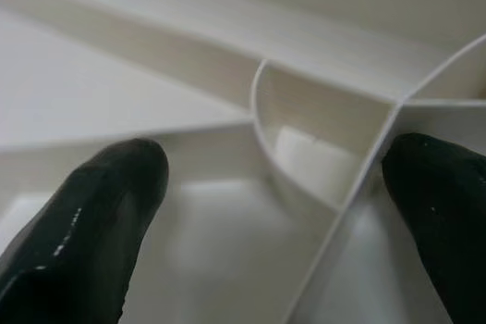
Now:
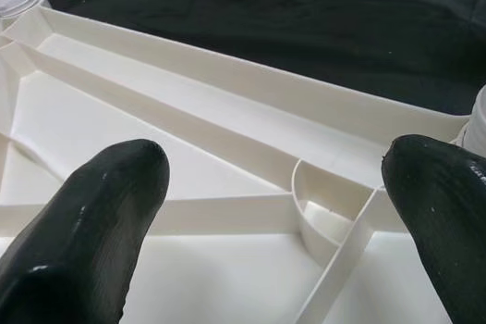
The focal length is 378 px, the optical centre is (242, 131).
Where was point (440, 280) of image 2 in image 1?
on the gripper
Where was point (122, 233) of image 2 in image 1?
on the gripper
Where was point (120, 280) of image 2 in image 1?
on the gripper
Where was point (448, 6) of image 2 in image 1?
out of view
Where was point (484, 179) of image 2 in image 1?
on the gripper
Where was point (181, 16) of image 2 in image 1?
out of view
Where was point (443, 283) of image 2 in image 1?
on the gripper
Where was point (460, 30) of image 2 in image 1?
out of view
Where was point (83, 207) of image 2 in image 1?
on the gripper
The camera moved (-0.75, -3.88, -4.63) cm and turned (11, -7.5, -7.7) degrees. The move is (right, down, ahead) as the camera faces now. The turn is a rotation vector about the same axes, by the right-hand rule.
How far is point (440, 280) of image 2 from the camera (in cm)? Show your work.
In image 1: it moves with the camera, so can't triangulate
Estimated depth ≈ 7.5 cm
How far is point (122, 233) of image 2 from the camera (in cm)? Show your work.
In image 1: it moves with the camera, so can't triangulate
Estimated depth ≈ 7.1 cm
